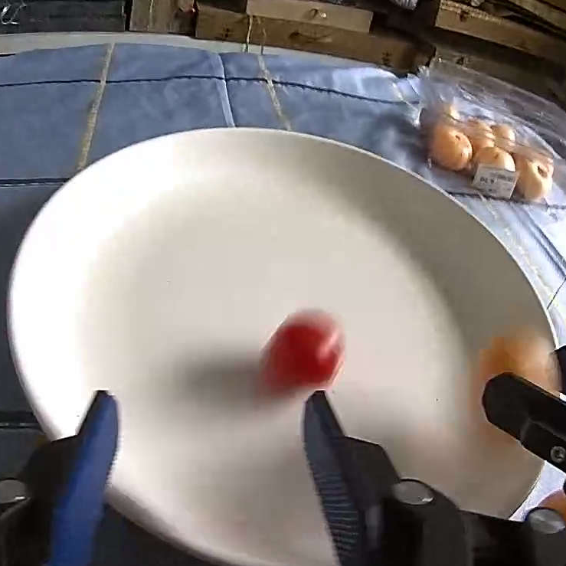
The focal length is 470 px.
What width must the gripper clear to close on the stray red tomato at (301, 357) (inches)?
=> 1.2 in.
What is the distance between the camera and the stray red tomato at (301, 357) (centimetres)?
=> 17.5 cm.
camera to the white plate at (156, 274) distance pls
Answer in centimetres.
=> 22.7 cm.
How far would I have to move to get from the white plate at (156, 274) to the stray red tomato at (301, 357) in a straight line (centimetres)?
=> 8.6 cm.
